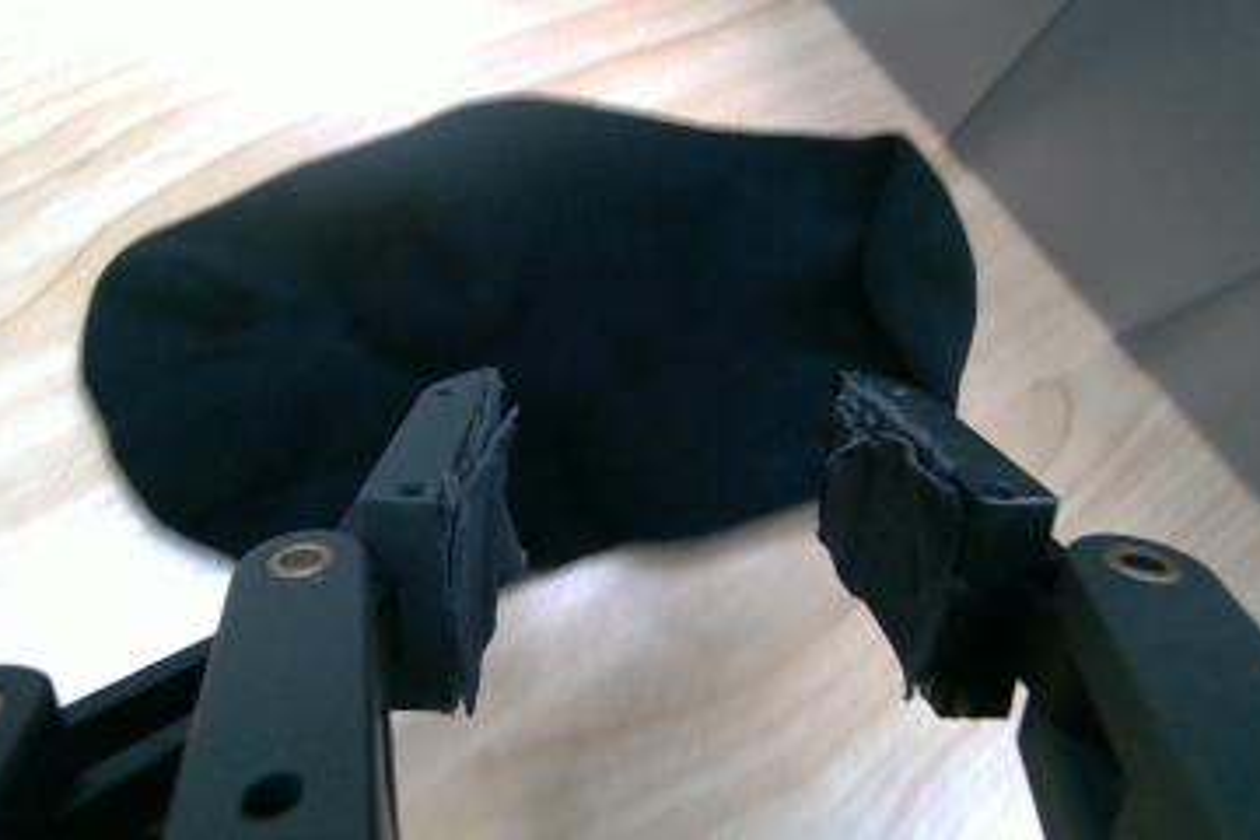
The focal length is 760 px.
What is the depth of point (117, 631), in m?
0.12
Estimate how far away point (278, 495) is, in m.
0.13
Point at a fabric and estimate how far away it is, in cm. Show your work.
Location: (645, 260)
Opposite edges: (89, 334), (967, 334)
Span in the image = 967 − 89 = 878 px
Real span ≈ 17.4 cm
Distance from the camera = focal length × real span ÷ span in the image = 760 × 17.4 ÷ 878 = 15.1 cm
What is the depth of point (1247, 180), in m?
0.13
